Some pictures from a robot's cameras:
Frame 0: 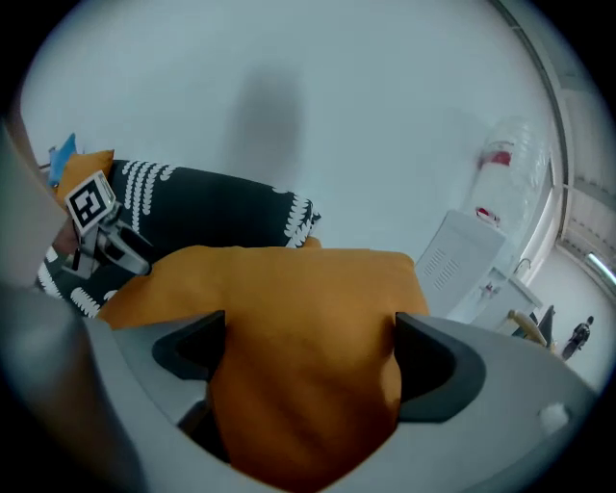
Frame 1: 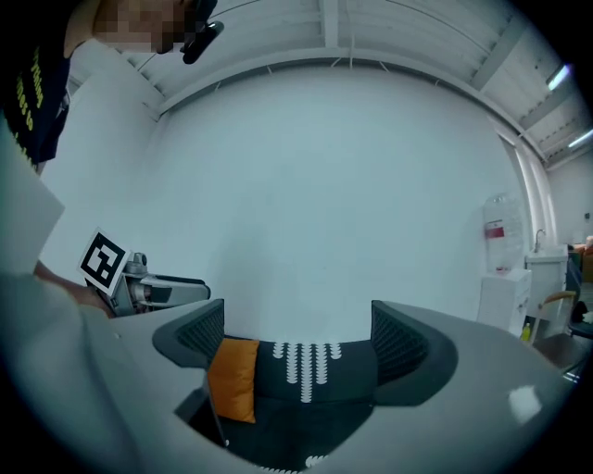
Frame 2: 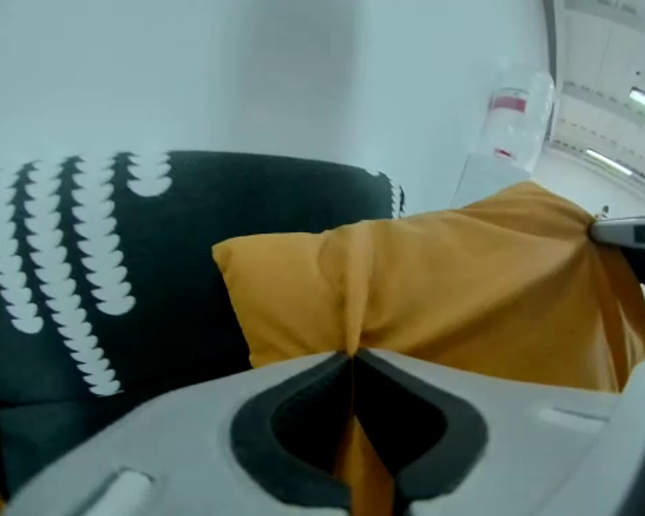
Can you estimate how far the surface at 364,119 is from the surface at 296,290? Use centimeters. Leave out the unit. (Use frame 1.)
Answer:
104.6
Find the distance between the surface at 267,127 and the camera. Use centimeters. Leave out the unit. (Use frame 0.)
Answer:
33.1
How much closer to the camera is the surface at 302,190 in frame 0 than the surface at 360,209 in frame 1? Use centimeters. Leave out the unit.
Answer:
19.1
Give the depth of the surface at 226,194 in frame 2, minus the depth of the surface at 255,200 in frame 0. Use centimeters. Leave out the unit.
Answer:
-11.5
